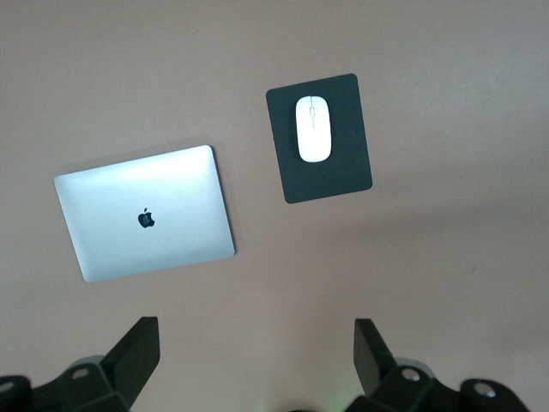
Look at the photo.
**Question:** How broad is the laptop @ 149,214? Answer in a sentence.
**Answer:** The real width of the laptop @ 149,214 is roughly 21.1 centimetres.

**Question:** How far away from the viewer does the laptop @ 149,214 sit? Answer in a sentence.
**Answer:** In this image, the depth of the laptop @ 149,214 is roughly 62.7 centimetres.

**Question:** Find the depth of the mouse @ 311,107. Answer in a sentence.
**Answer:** The distance from the camera to the mouse @ 311,107 is 56.9 centimetres.

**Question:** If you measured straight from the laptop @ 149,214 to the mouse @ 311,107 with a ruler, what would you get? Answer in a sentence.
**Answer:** The laptop @ 149,214 and the mouse @ 311,107 are 35.6 centimetres apart.

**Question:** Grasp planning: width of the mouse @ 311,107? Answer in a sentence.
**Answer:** To grasp the mouse @ 311,107, the gripper must open about 5.6 centimetres.

